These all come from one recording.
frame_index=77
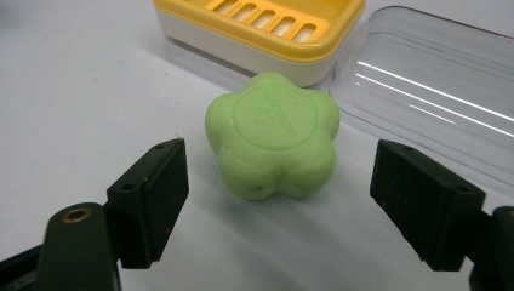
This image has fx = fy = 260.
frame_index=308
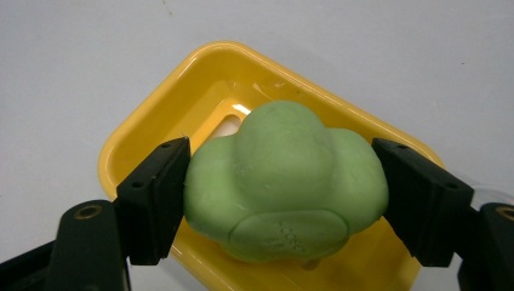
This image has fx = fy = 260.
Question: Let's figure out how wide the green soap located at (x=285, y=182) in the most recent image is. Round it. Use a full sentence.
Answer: The green soap located at (x=285, y=182) in the most recent image measures 5 centimetres across.

